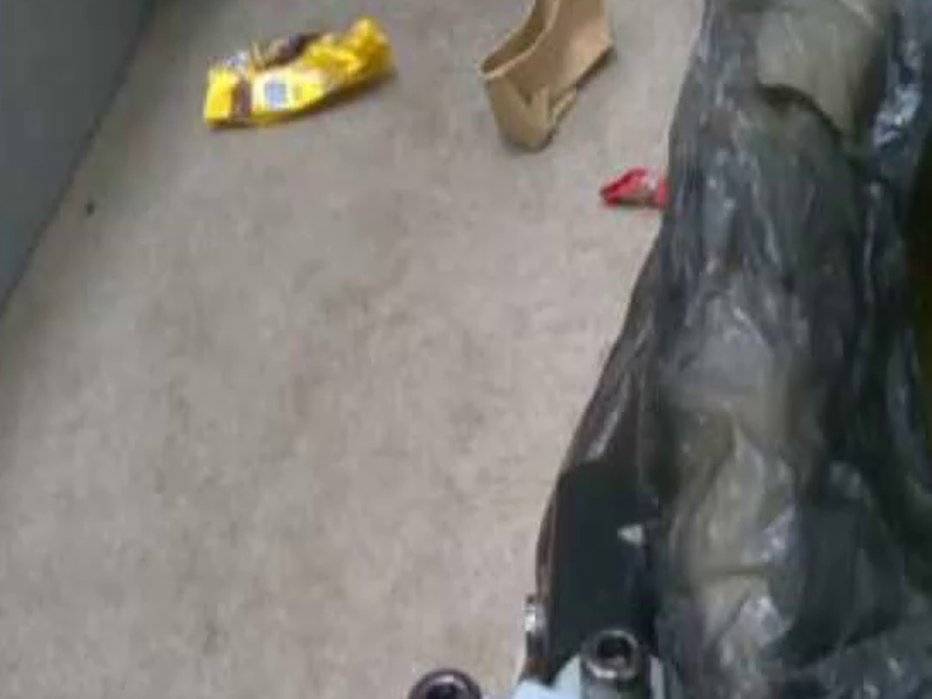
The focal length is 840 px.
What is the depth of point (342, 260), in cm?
71.1
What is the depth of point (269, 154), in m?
0.807
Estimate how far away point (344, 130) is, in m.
0.820
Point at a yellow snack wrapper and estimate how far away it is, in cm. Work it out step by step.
Position in the image: (277, 79)
Edges: (206, 97), (393, 53)
Span in pixels = sqrt((393 - 206)^2 + (97 - 53)^2) = 192 px
Real span ≈ 18.9 cm
Distance from the camera = focal length * real span / span in pixels = 840 * 18.9 / 192 = 82.7 cm
